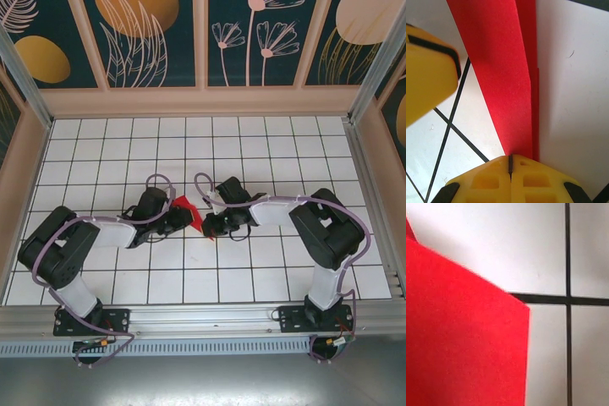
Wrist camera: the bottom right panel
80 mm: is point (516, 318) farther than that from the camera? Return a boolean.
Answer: true
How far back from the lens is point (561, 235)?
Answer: 16.5 cm
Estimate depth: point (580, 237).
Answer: 17.6 cm
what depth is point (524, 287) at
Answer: 14.5 cm
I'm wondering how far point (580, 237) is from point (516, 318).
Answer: 6.1 cm
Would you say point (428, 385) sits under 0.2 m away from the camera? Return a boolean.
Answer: true
